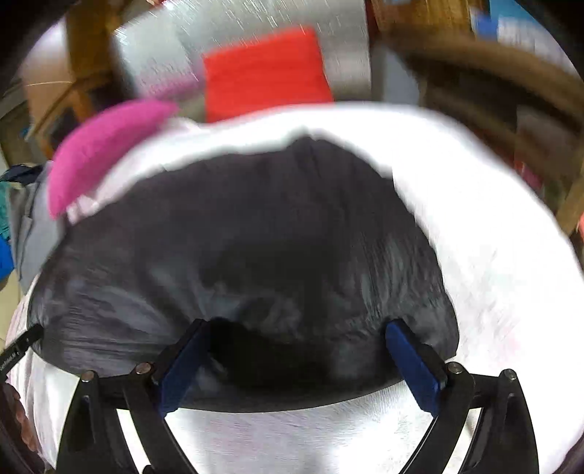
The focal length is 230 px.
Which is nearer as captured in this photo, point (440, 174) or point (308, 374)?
point (308, 374)

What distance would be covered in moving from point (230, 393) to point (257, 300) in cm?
5.7

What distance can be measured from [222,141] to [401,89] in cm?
81.3

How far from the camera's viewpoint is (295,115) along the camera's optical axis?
44.8 centimetres

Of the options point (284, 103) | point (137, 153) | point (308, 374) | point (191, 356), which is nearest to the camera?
point (191, 356)

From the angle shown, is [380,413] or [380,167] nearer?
[380,413]

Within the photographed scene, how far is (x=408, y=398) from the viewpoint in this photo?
0.307 ft

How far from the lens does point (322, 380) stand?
10.2 cm

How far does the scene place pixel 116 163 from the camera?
0.41 metres

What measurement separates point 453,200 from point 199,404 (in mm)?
290

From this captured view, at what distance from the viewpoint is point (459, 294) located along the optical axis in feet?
0.43

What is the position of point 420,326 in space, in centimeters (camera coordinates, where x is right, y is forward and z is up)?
(7.6, 11.0, -5.2)

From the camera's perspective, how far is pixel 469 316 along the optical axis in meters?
0.12

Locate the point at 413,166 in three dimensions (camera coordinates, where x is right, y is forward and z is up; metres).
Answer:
(0.153, 0.248, 0.093)

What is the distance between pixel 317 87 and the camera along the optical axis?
0.57 meters

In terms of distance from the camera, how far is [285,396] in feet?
0.32

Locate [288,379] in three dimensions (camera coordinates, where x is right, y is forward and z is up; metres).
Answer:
(-0.002, 0.103, -0.076)

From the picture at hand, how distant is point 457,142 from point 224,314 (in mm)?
436

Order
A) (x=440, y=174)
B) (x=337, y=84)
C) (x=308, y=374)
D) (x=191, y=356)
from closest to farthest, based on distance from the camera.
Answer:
(x=191, y=356), (x=308, y=374), (x=440, y=174), (x=337, y=84)

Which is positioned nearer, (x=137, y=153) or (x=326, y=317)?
(x=326, y=317)

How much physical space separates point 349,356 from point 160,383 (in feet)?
0.31

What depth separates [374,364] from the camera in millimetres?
104

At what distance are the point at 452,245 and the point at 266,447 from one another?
0.688 feet
